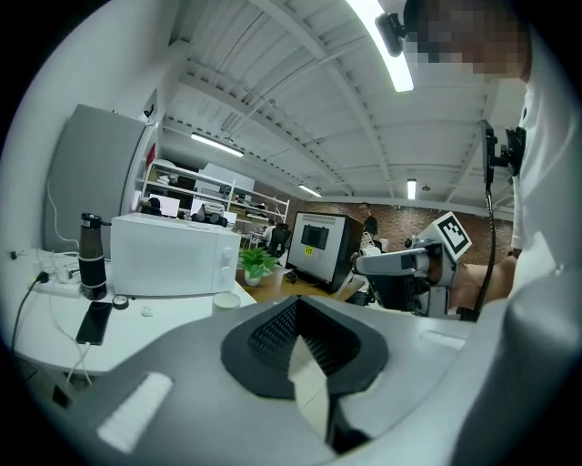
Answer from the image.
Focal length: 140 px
### How far does the spot at x=182, y=283 sit from the spot at x=351, y=283?
Options: 402 mm | 667 mm | 242 mm | 1107 mm
1107 mm

### Which sits further from the lens, the spot at x=182, y=283 or the spot at x=352, y=221?
Options: the spot at x=352, y=221 | the spot at x=182, y=283
the spot at x=352, y=221

### Less than 1000 mm between the lens and the spot at x=282, y=128?
Options: No | Yes
No

### Work out how far the spot at x=225, y=288 is from the camera's viewpoint.
Options: 318 mm | 506 mm
506 mm

### How far away from the viewer does the spot at x=326, y=144 sit?
Options: 2549 mm | 3862 mm
2549 mm

### Compared with the spot at x=365, y=154, is the spot at x=351, y=283 farther from the camera?
Options: No | Yes
No

### How distant is the spot at x=326, y=144 from the spot at x=365, y=154?
Options: 863 mm | 457 mm | 3079 mm | 1630 mm
863 mm

